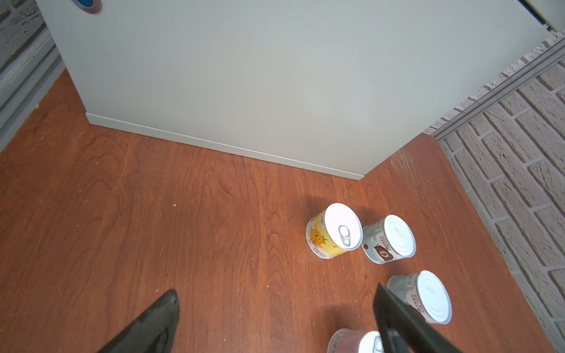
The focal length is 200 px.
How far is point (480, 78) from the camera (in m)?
0.279
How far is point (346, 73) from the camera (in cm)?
26.0
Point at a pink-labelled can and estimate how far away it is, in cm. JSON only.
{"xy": [348, 341], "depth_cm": 26.8}
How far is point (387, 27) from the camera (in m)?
0.219
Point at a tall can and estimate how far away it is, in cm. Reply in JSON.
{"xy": [334, 231], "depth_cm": 31.6}
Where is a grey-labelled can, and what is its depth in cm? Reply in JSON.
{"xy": [418, 288], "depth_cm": 32.8}
